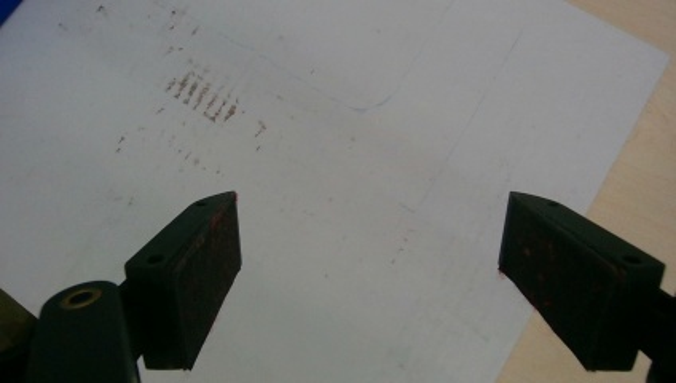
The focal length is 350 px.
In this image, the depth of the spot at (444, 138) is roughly 0.35 metres.
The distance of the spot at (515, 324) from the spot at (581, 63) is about 0.27 metres.
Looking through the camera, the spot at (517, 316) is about 0.31 metres away.
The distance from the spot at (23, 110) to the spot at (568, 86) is 0.58 metres.
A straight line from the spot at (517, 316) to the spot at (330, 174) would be 0.21 metres long.
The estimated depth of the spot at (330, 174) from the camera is 0.34 metres.
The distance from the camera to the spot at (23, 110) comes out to 0.37 metres.
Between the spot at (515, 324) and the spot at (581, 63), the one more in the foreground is the spot at (515, 324).
